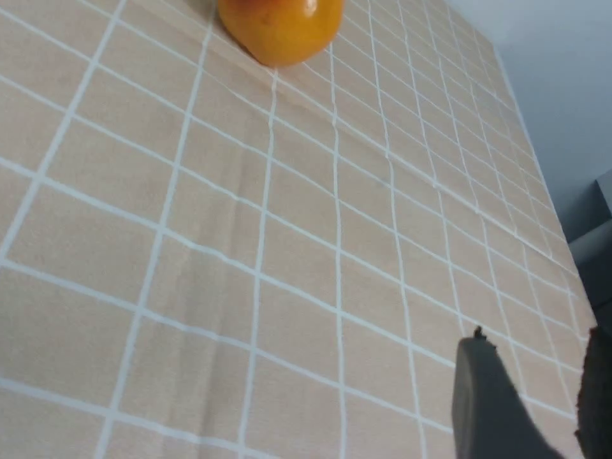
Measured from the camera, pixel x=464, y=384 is 3.7 inches away.
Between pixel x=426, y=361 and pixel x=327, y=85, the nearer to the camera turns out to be pixel x=426, y=361.
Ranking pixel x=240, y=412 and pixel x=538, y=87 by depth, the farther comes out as pixel x=538, y=87.
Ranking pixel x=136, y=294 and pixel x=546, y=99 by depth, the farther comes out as pixel x=546, y=99.
